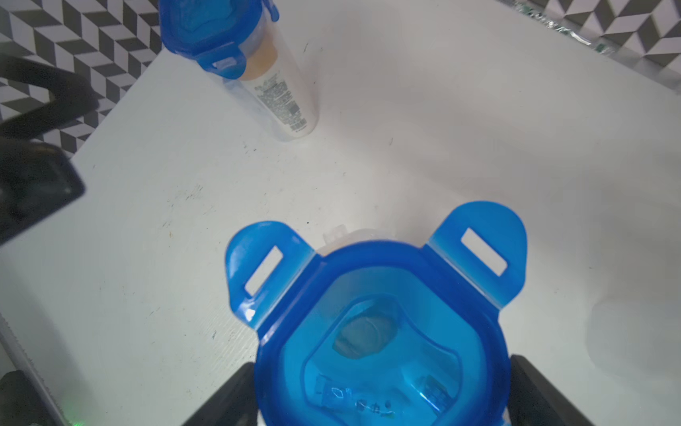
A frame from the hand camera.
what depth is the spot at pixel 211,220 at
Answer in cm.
35.3
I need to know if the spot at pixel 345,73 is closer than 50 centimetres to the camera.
Yes
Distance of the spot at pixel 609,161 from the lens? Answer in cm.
25.5
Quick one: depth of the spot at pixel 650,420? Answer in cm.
19.8
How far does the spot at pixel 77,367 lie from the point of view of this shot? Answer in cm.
35.2
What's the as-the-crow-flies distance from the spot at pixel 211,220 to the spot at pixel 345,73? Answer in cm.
24.6
